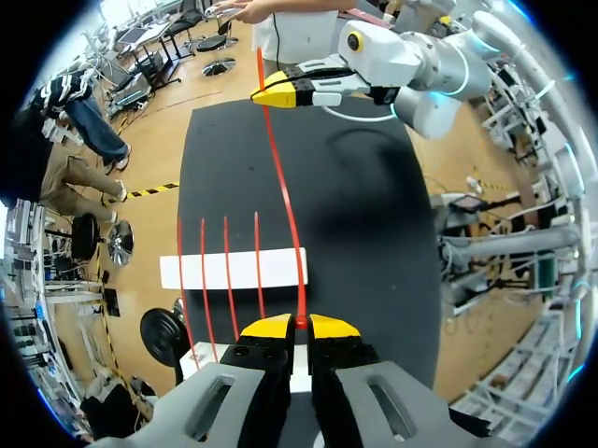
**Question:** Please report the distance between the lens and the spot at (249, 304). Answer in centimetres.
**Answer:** 41.0

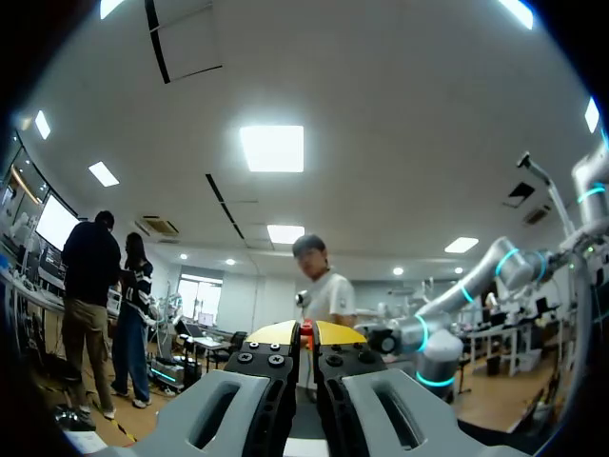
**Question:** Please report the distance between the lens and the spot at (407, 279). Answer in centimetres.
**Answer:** 516.1

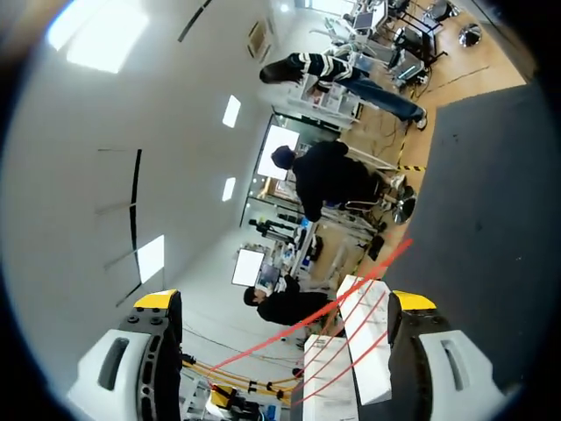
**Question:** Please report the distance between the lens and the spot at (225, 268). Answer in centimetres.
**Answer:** 392.8

